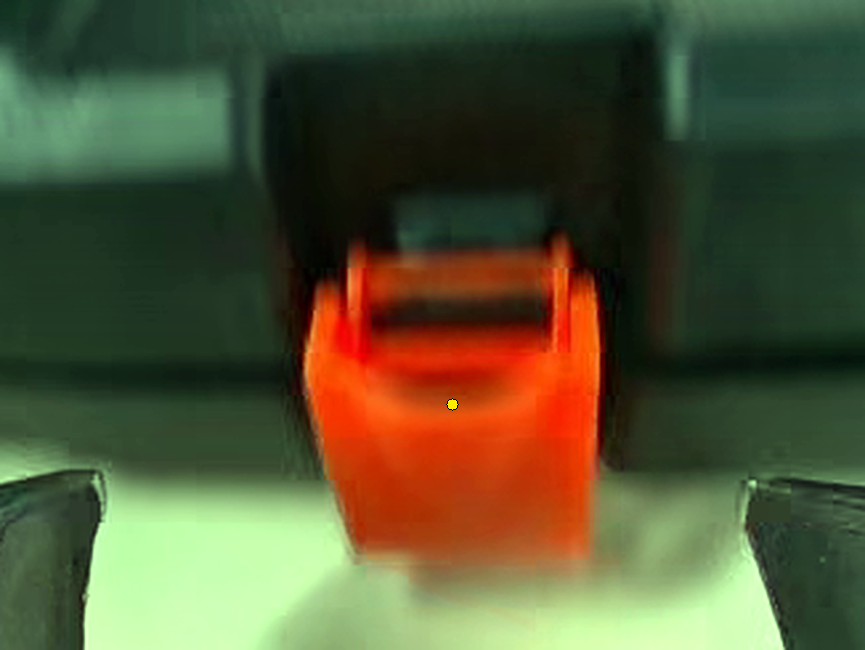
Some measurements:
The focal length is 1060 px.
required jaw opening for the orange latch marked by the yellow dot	1.0 inches
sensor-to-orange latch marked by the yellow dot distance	3.7 inches
